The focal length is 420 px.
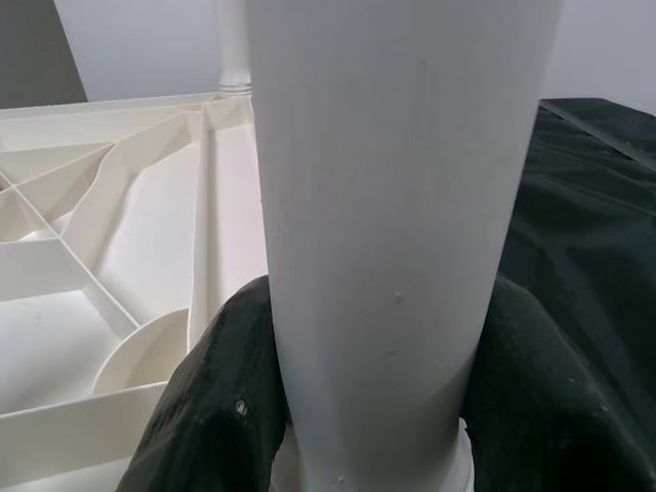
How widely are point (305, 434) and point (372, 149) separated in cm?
4.9

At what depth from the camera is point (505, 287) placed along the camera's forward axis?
69 mm

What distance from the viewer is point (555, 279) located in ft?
0.744

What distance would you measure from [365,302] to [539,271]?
21.3cm

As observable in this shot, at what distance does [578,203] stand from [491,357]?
0.299m

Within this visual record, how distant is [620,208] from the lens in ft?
0.986

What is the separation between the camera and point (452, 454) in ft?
0.245

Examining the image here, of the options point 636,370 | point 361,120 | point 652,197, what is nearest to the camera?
point 361,120

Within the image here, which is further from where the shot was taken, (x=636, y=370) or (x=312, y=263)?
(x=636, y=370)

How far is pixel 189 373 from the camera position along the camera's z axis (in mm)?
61

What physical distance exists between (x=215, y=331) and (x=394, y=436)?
0.033 metres

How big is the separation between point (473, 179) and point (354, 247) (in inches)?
0.69

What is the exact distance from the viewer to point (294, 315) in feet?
0.201

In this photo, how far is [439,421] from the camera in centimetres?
6.7

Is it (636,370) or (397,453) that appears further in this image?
(636,370)

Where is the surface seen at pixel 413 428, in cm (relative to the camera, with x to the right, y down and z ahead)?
(1.3, 3.0, 6.6)

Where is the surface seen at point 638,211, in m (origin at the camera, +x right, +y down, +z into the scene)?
(0.221, -0.019, 0.295)

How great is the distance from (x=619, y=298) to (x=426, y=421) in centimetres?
18.9

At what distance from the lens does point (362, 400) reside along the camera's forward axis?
6.2 centimetres

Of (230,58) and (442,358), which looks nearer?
(442,358)

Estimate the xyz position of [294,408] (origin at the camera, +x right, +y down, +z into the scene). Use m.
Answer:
(-0.006, 0.028, 0.069)

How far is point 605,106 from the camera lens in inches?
21.90

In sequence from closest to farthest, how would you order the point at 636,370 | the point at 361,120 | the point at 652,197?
the point at 361,120
the point at 636,370
the point at 652,197
